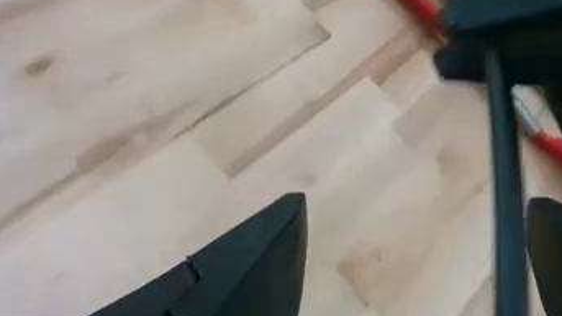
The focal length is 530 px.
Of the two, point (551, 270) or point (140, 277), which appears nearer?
point (551, 270)

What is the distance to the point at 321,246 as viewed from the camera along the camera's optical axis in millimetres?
357

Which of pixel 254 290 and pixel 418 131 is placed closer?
pixel 254 290

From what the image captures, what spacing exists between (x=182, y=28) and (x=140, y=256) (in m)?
0.17

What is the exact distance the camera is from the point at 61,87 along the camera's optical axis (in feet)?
1.12

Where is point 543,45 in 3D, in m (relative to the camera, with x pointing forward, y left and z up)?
(0.169, -0.090, 0.039)

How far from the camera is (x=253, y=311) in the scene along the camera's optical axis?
76mm

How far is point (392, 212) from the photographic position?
15.30 inches

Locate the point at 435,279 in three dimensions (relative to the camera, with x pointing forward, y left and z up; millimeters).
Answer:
(377, -112, -88)

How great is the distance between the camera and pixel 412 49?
1.543 ft

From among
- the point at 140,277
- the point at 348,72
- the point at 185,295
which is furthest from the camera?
the point at 348,72

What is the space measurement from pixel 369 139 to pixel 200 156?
13.2 cm

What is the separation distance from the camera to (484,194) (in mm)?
428

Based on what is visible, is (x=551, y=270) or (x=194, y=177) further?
(x=194, y=177)

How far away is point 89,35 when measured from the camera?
1.190ft

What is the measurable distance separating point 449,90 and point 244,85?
0.637 feet

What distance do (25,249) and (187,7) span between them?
0.20 metres

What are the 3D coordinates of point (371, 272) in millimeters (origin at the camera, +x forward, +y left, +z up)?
(362, -62, -78)

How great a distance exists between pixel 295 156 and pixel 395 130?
0.10 m

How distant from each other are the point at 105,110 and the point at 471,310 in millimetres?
284

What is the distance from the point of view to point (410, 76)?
45.6 cm

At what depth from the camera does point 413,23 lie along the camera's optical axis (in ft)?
1.59

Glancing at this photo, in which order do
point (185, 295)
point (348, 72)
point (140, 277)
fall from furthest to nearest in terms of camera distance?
point (348, 72), point (140, 277), point (185, 295)
